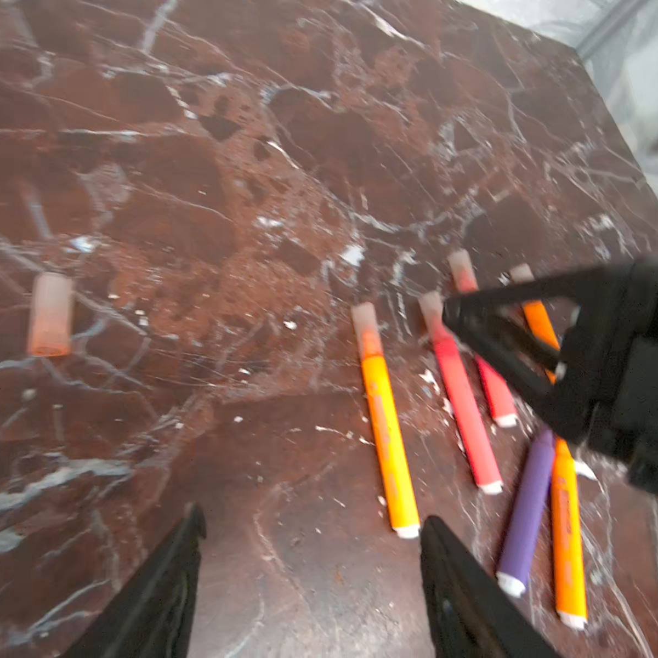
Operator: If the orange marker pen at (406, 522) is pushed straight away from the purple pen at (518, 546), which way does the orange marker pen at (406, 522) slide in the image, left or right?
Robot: left
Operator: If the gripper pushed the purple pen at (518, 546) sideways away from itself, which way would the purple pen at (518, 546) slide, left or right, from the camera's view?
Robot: right
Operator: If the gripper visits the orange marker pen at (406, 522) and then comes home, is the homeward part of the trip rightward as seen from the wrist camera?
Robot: no
